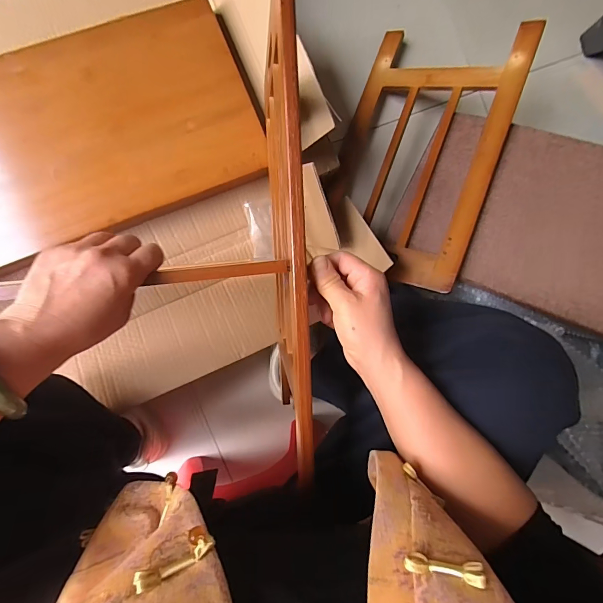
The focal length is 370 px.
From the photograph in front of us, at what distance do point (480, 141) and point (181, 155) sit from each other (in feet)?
1.643

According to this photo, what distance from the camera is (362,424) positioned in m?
0.409

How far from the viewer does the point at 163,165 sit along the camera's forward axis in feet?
1.835

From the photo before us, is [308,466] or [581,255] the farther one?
[581,255]

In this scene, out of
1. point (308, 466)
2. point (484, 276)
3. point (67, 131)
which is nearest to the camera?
point (308, 466)

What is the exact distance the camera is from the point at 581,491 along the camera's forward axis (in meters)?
0.452

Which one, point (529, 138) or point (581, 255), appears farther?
point (529, 138)

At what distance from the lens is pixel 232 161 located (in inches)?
22.66

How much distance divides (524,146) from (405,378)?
21.05 inches

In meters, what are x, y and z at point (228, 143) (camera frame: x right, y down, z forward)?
(-0.115, -0.249, 0.575)

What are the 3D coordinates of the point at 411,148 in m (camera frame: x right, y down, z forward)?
(0.233, -0.323, 0.771)

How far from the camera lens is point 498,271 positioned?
1.976ft

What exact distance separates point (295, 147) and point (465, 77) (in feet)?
1.797

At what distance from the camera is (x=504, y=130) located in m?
0.612

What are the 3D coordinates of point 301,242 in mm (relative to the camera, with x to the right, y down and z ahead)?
(0, -51, 316)

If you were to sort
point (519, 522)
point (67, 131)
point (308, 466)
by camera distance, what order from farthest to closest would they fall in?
point (67, 131) > point (308, 466) > point (519, 522)

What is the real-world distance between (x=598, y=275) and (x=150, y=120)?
72.1cm

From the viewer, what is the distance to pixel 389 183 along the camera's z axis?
2.512 ft

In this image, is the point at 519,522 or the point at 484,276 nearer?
the point at 519,522

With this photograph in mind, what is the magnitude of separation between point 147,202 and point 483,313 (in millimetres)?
483

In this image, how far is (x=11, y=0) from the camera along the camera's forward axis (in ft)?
2.009

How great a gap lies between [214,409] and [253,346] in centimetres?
17.8

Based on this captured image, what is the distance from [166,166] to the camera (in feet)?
1.840
